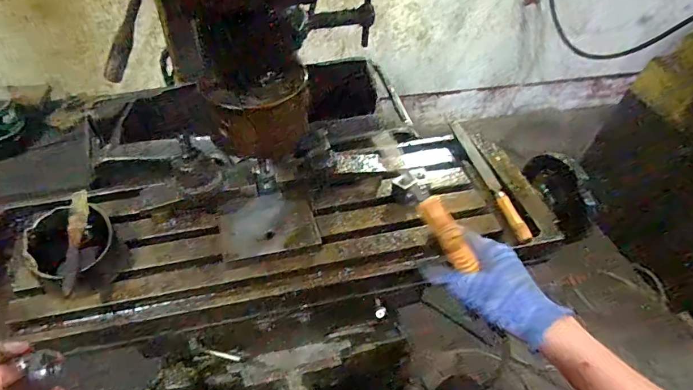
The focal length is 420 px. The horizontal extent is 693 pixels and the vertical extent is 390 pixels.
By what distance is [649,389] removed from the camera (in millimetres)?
371

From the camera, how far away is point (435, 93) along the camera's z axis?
2.104 m

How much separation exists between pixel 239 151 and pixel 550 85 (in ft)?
6.572

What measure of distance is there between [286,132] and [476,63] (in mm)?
1675

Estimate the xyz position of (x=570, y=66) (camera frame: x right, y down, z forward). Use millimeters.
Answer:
(968, -563, 1968)

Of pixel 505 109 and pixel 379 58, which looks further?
pixel 505 109

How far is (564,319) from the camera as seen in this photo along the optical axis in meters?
0.400

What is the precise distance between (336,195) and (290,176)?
7.2cm

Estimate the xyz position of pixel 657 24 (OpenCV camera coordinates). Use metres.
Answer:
(1.289, -0.712, 1.930)

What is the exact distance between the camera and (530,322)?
386 millimetres

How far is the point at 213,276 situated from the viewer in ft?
1.688

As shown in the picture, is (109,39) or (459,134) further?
(109,39)

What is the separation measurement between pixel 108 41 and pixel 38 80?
0.970ft

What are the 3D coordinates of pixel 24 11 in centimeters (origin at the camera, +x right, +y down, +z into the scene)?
(-115.1, -65.8, 138.7)

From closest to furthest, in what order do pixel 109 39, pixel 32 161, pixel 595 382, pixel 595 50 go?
pixel 595 382, pixel 32 161, pixel 109 39, pixel 595 50

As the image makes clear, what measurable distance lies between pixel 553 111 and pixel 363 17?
208.0 centimetres

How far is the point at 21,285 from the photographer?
0.487 m

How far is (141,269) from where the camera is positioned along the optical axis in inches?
19.96

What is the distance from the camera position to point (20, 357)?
32.6 centimetres

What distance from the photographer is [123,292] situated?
0.494 meters

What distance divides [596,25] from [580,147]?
56.5cm

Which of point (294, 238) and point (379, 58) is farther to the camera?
point (379, 58)

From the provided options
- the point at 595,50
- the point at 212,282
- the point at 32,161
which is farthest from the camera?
the point at 595,50
